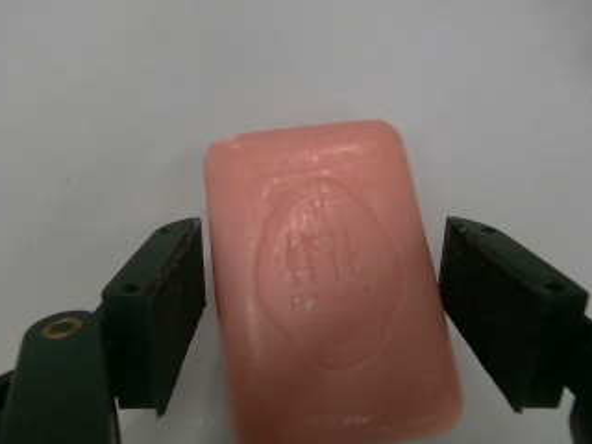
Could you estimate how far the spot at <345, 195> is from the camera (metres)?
Maybe 0.097 m.

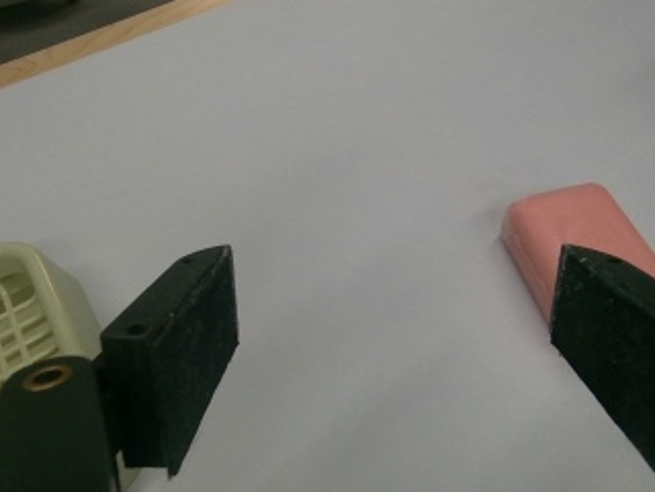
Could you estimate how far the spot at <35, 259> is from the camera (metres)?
Maybe 0.204 m.

